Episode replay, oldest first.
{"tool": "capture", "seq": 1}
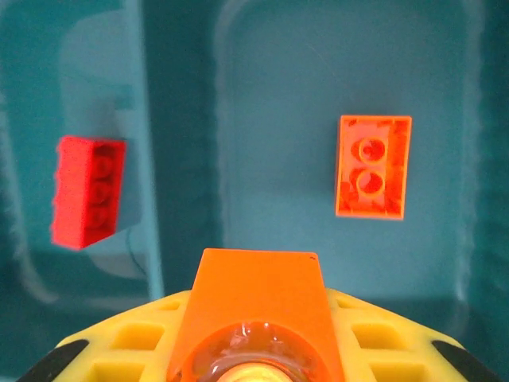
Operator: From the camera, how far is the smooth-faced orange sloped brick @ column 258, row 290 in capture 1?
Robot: Approx. 7.0 cm.
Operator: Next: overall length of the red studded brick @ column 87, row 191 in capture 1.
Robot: Approx. 6.5 cm.
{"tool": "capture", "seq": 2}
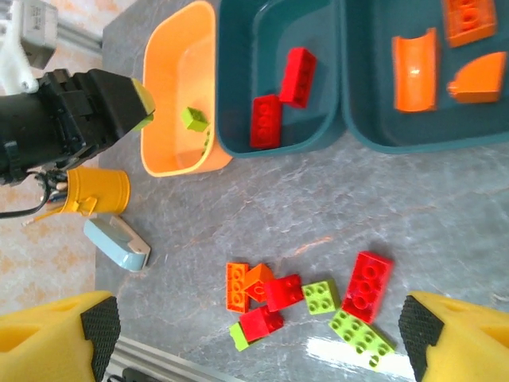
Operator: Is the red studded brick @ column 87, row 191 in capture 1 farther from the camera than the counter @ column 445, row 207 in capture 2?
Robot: No.
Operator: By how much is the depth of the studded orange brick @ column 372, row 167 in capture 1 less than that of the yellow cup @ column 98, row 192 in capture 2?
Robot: 42.4 cm.
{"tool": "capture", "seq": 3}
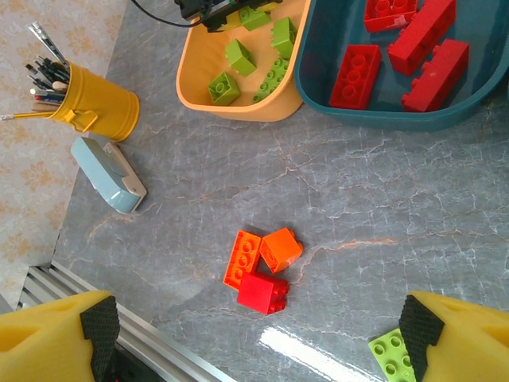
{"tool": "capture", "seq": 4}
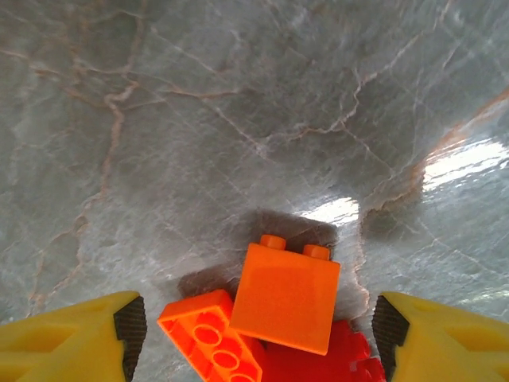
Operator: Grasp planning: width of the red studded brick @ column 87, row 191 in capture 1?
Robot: Approx. 3.8 cm.
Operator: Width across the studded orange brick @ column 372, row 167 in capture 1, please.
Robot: Approx. 3.2 cm.
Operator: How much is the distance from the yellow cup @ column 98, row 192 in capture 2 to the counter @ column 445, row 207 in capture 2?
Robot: Approx. 55.1 cm.
